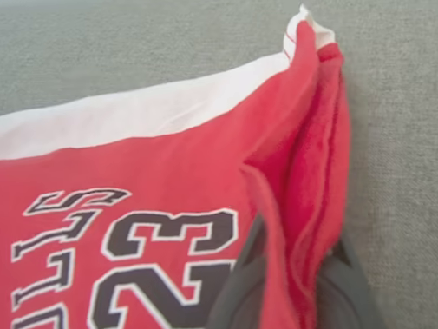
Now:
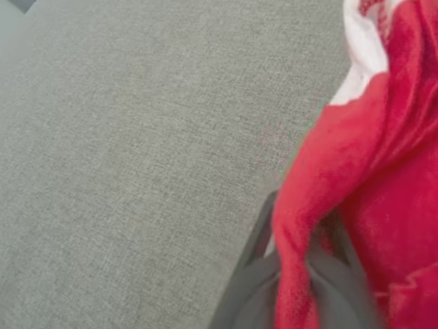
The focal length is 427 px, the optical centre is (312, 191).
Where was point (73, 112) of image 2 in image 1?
out of view
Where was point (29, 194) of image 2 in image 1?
out of view
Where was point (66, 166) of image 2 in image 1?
out of view
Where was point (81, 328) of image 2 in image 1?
out of view
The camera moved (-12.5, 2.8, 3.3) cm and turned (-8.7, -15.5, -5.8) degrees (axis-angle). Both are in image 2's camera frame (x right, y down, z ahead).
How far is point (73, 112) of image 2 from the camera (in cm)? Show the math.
Same point in image 1: out of view, so can't triangulate
Depth: about 26.2 cm
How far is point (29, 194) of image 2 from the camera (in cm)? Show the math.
Same point in image 1: out of view, so can't triangulate
Depth: about 24.5 cm
